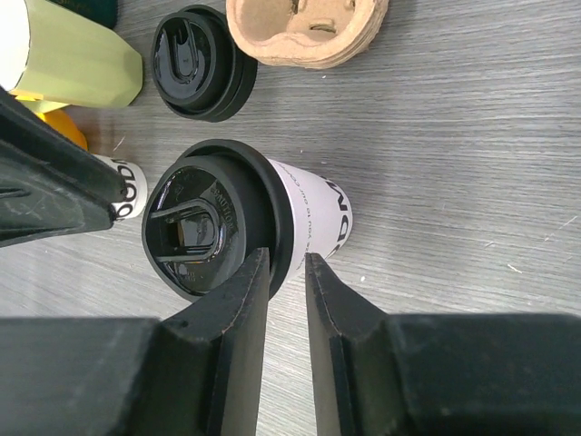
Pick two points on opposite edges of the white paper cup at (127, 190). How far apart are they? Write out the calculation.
Physical size ≈ 6.2 cm
Endpoints: (117, 159), (136, 215)
Size in the image = √((136 - 117)² + (215 - 159)²) = 59 px
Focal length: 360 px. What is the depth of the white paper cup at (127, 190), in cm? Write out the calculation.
Distance = focal length · physical size / size in the image = 360 · 6.2 / 59 = 37.8 cm
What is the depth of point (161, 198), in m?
0.18
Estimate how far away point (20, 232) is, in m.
0.16
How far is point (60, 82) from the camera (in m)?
0.30
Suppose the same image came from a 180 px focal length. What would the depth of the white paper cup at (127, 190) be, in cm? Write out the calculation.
Distance = focal length · physical size / size in the image = 180 · 6.2 / 59 = 18.9 cm
